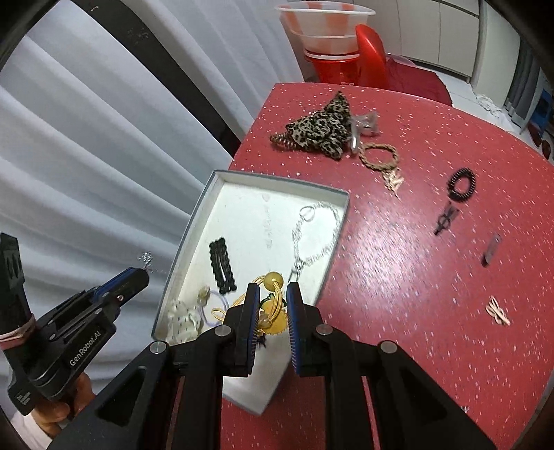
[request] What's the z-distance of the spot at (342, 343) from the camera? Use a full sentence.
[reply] The distance from the camera to the spot at (342, 343) is 0.065 m.
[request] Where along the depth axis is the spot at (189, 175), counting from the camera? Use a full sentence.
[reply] The distance from the camera to the spot at (189, 175) comes out to 0.462 m.
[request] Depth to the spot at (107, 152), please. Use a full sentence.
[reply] The distance from the camera to the spot at (107, 152) is 0.281 m.
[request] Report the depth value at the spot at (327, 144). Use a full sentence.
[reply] The spot at (327, 144) is at a depth of 0.282 m.
